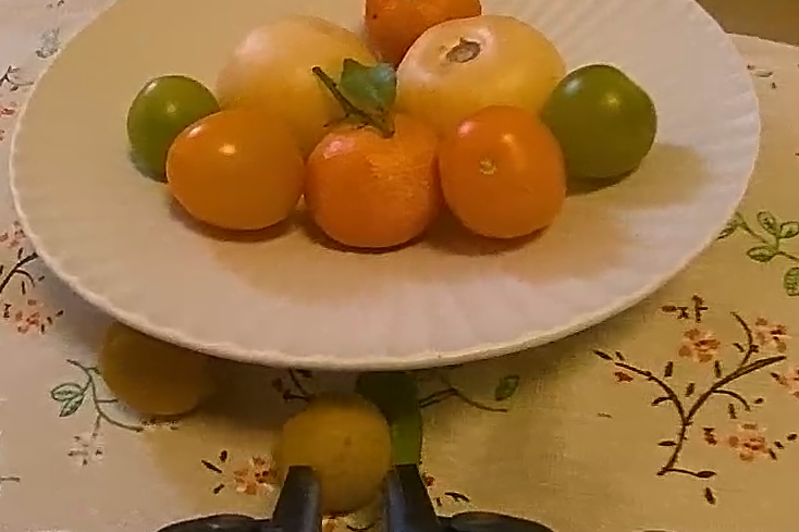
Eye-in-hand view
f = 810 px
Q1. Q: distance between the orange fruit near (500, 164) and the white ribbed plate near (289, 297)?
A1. Going straight from the orange fruit near (500, 164) to the white ribbed plate near (289, 297) covers 57 mm.

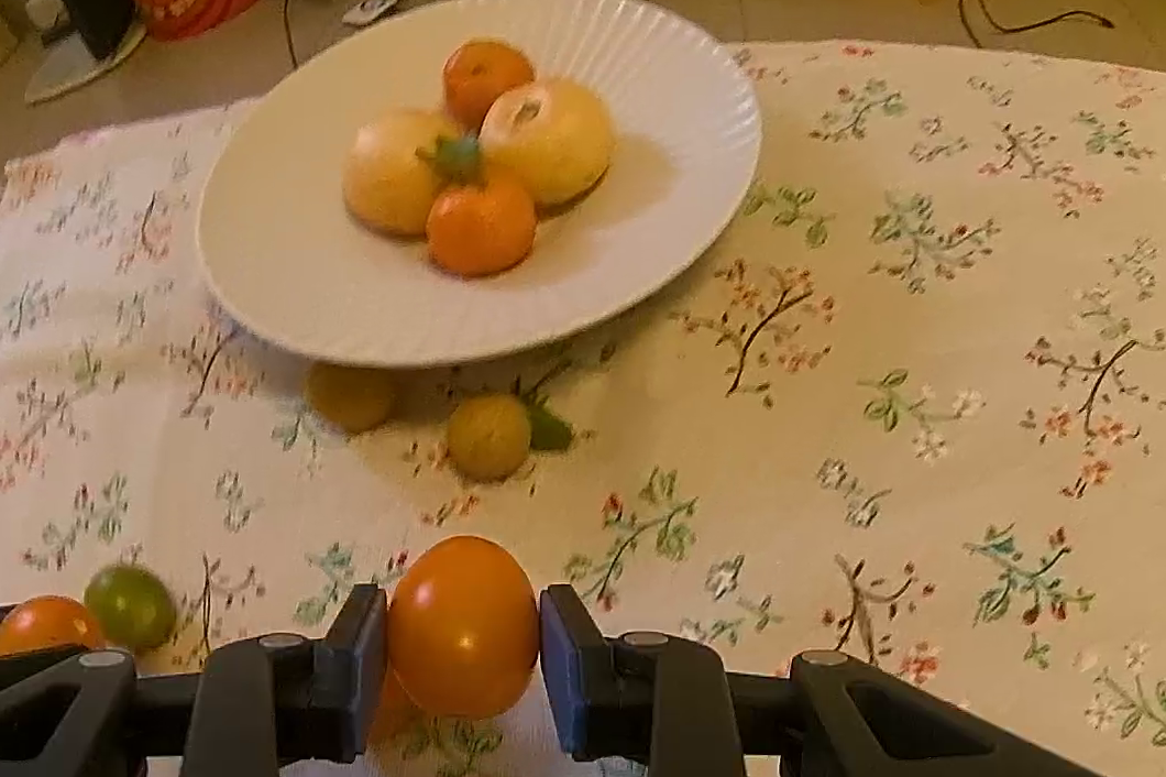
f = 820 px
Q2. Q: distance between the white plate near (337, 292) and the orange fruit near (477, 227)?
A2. Going straight from the white plate near (337, 292) to the orange fruit near (477, 227) covers 54 mm.

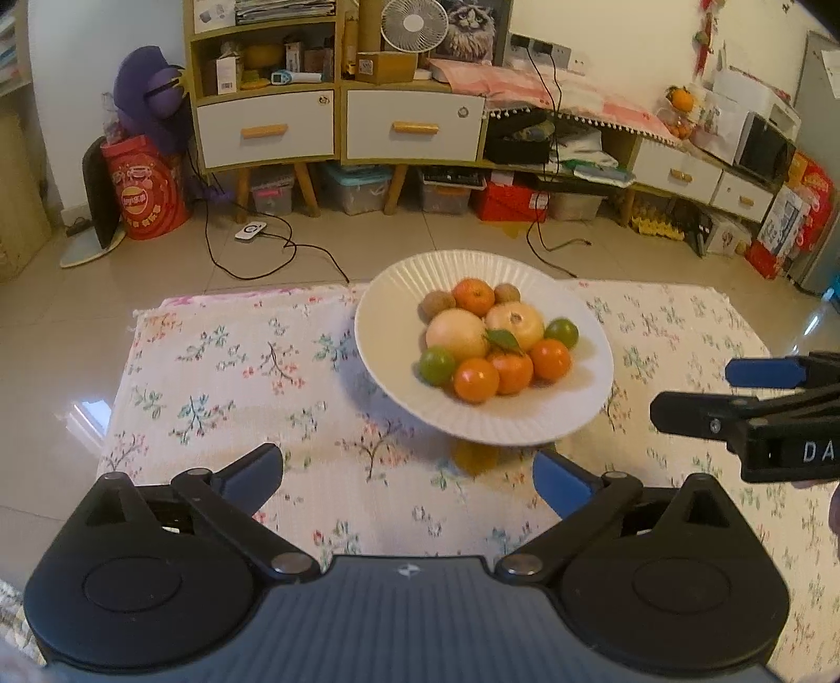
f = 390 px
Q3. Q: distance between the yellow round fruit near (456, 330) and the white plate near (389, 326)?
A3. Going straight from the yellow round fruit near (456, 330) to the white plate near (389, 326) covers 55 mm.

